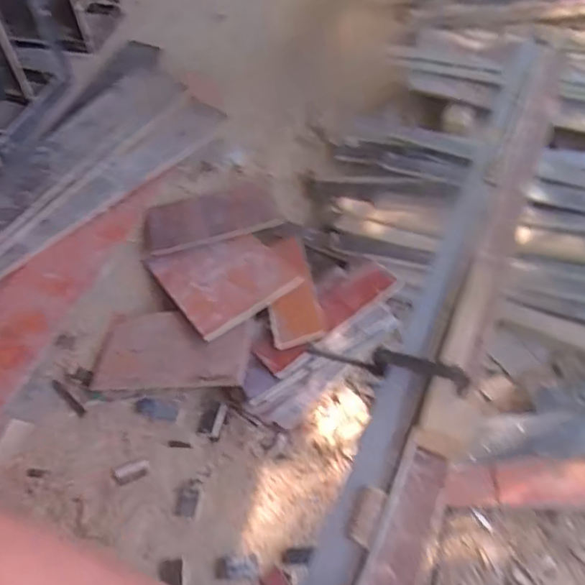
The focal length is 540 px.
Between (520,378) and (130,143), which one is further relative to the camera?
(130,143)

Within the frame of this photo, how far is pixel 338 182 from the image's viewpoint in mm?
2024

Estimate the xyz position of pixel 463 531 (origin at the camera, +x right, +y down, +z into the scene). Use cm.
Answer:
(38.9, 54.3, 123.7)

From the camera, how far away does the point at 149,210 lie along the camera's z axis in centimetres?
201.0

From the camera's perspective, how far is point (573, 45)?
7.239ft

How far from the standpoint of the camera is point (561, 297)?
1.564m

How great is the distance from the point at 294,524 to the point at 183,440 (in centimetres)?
39.2

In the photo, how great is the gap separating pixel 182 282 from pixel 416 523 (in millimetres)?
1305

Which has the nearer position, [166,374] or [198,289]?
[166,374]

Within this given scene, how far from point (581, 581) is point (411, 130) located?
4.885 feet

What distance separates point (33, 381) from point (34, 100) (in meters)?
1.420

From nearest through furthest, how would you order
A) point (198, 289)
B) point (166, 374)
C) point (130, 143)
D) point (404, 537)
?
point (404, 537) → point (166, 374) → point (198, 289) → point (130, 143)

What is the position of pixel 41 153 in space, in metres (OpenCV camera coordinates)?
(-0.994, -0.551, 2.156)

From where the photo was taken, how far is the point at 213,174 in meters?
2.179

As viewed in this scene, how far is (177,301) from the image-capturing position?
1.749 m

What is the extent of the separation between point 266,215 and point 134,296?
53.5 cm

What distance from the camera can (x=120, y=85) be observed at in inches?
93.63

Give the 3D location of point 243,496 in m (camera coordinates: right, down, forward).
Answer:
(-0.126, 0.530, 1.417)

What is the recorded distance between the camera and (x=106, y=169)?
211.7 centimetres

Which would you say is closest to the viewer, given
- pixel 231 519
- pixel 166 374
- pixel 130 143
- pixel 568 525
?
pixel 568 525

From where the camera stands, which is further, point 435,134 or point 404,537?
point 435,134

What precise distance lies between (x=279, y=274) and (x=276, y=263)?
66mm

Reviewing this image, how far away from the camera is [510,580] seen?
1.163 metres
